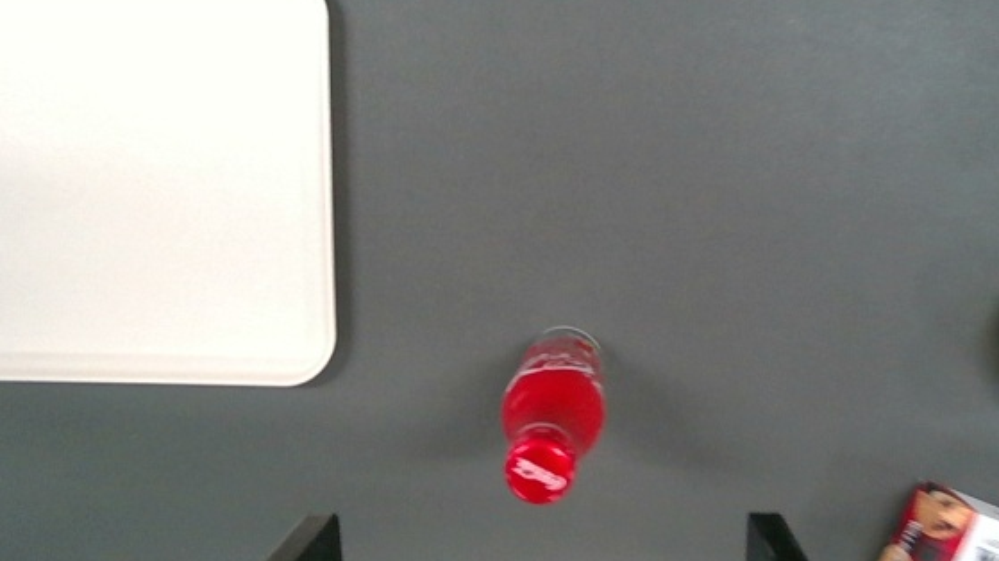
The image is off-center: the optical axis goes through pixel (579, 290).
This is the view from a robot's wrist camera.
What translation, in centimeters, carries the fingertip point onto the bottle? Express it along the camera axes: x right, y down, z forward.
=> (-0.2, 0.2, 15.6)
